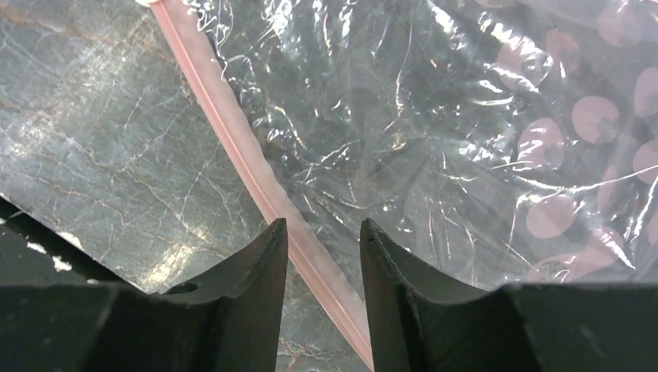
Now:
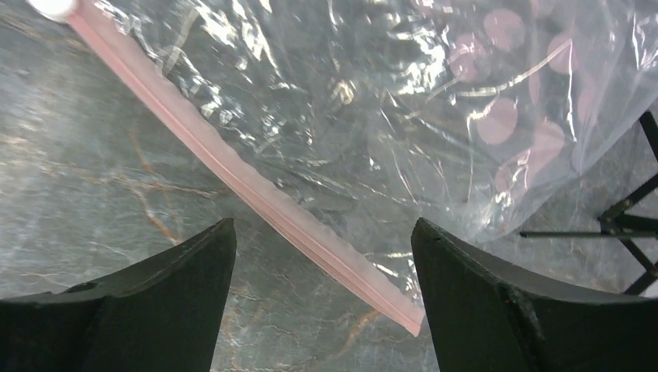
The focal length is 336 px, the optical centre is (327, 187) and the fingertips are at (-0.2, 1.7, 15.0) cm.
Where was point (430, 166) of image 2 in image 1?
[462, 239]
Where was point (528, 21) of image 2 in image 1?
[626, 119]
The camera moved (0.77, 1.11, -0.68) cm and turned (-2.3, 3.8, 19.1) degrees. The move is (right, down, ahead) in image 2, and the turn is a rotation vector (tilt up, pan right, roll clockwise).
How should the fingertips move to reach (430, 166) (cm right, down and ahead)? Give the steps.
Same point in image 1: (462, 239)
Lens distortion: small
With the camera's turn undone = (462, 239) rotated by (2.3, -3.8, -19.1) degrees = (444, 182)
Disparity in y = 182 - 166 = 16 px
Pixels from centre = 182 - 187 = -5 px
Depth = (focal length × move down - pixels from centre × move ahead) / disparity = (336 × 1.11 - (-5) × (-0.68)) / 16 = (372.96 - 3.4) / 16 = 369.56 / 16 = 23.1 cm
Right of the camera = (x - centre x) × depth / focal length = (430 - 327) × 23.1 / 336 = 7.1 cm
Down from the camera = (y - centre y) × depth / focal length = (166 - 187) × 23.1 / 336 = -1.4 cm
Offset = (right, down, depth) - fingertips = (7.1, -1.4, 23.1) - (-0.2, 1.7, 15.0) = (7.3, -3.1, 8.1) cm
Is that point where the fingertips would close? no
